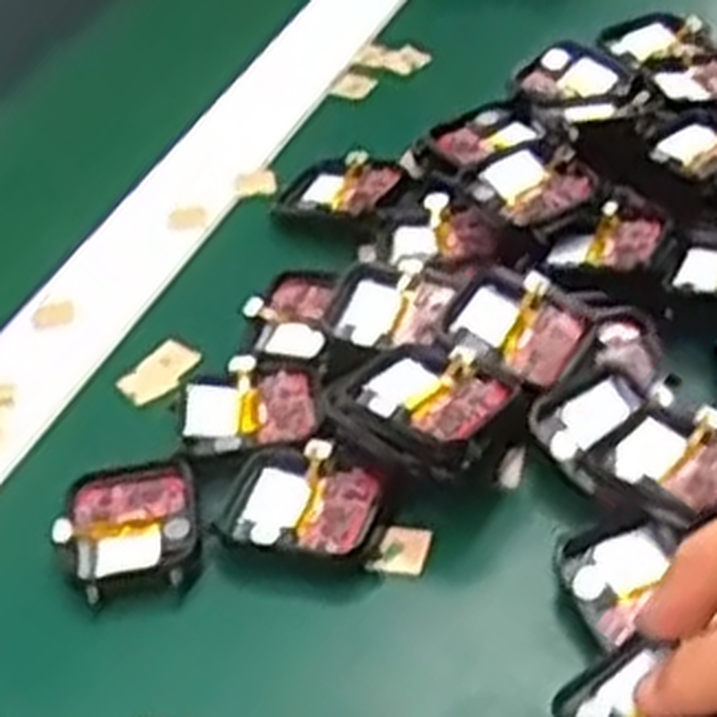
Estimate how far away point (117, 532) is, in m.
0.39
